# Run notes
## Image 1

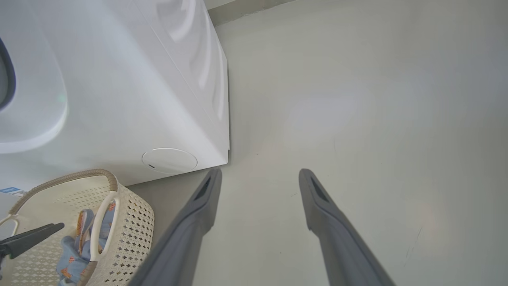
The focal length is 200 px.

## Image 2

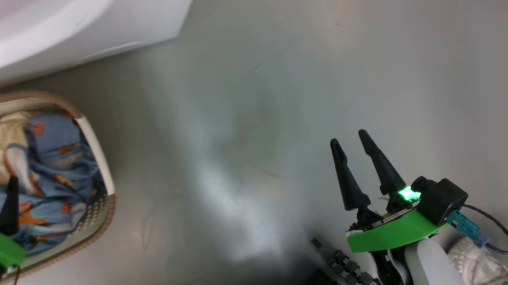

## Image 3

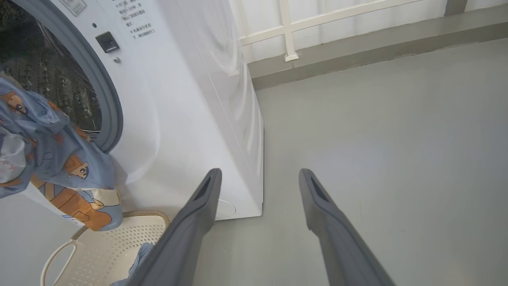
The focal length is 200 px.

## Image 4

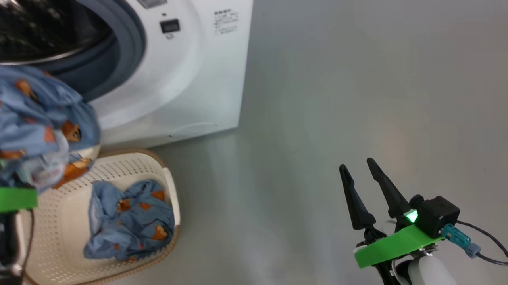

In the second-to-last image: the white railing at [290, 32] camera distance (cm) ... 97
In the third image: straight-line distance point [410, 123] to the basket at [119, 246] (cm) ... 92
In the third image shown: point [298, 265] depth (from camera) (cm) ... 41
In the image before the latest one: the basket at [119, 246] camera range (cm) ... 53
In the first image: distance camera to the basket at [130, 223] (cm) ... 35
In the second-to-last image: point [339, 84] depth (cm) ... 89
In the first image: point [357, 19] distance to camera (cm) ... 65
